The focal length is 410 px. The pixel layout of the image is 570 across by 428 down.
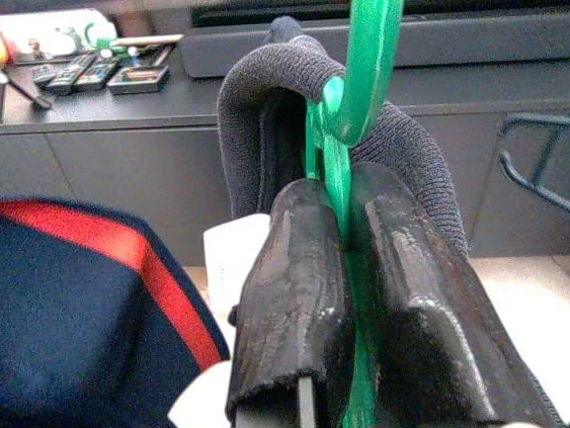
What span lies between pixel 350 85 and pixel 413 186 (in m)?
0.051

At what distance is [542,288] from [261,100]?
1187 millimetres

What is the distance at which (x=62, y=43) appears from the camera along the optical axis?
3.264ft

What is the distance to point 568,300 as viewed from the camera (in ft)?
3.363

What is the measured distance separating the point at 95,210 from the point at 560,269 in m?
1.286

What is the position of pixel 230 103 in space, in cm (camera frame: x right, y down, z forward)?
(-1.8, -3.6, 13.2)

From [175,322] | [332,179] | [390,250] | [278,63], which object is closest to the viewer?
[390,250]

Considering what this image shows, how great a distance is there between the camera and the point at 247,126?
0.136 meters

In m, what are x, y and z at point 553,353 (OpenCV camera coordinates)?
(0.608, 0.317, 0.906)

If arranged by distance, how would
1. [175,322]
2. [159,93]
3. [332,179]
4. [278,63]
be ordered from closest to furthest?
1. [332,179]
2. [278,63]
3. [175,322]
4. [159,93]

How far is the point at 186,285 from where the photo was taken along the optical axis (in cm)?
17.8

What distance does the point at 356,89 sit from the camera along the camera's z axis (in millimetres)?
62

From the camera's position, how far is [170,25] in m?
0.835

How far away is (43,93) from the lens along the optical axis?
794 mm

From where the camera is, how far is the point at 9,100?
2.511 feet

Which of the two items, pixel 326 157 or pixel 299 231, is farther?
pixel 326 157

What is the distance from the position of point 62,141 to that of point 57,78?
202 mm

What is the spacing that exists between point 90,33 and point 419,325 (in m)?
1.100

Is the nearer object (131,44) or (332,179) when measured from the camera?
(332,179)

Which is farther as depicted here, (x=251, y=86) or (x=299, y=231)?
(x=251, y=86)

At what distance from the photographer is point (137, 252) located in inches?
5.79

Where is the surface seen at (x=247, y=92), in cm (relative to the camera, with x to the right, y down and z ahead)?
(-1.2, -3.7, 12.6)

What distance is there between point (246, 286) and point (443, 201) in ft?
0.210
